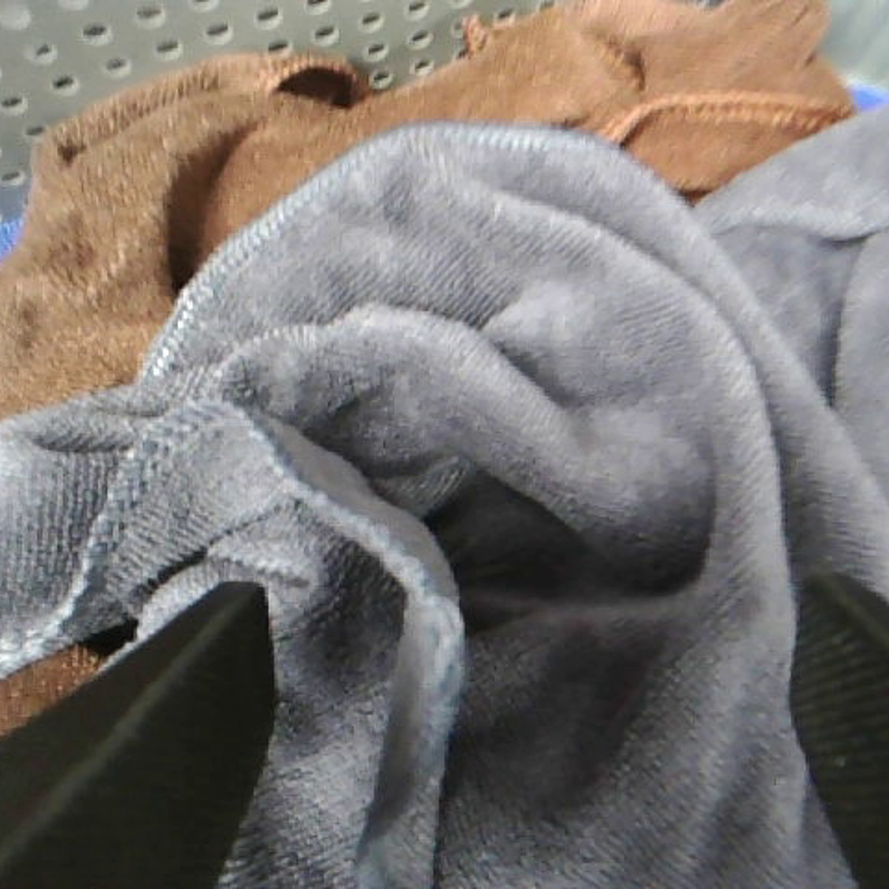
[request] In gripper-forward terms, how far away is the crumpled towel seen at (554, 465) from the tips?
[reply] Approximately 42 mm
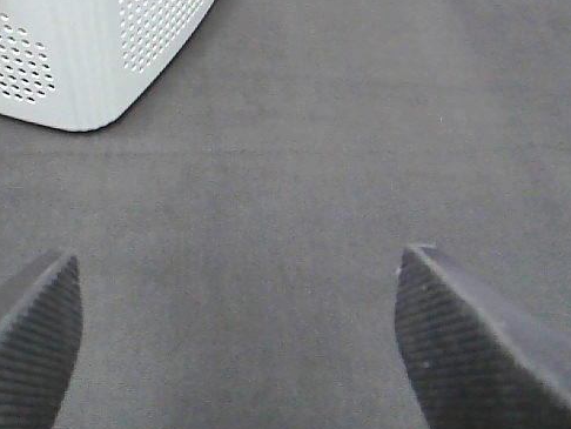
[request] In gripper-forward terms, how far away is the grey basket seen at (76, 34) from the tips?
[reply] Approximately 298 mm
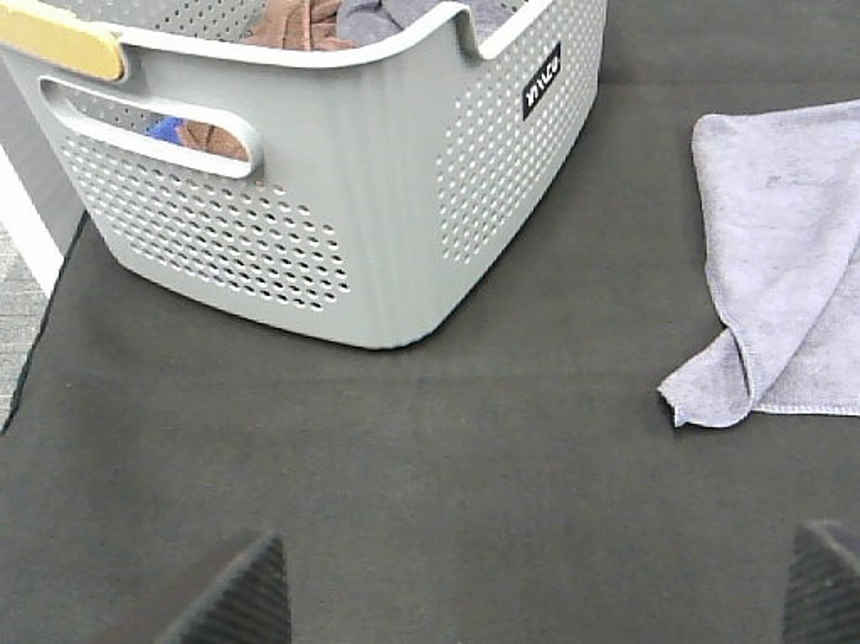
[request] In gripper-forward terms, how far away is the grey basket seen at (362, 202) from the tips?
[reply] Approximately 297 mm
